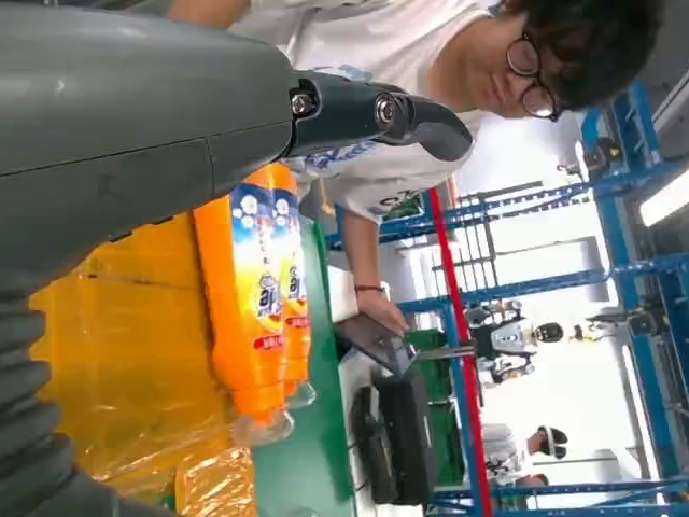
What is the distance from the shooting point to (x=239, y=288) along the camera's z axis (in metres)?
0.42

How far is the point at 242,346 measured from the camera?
0.43m

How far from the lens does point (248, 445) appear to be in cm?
46.6

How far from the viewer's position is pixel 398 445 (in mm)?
918

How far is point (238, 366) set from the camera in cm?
43.3

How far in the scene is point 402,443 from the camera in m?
0.92
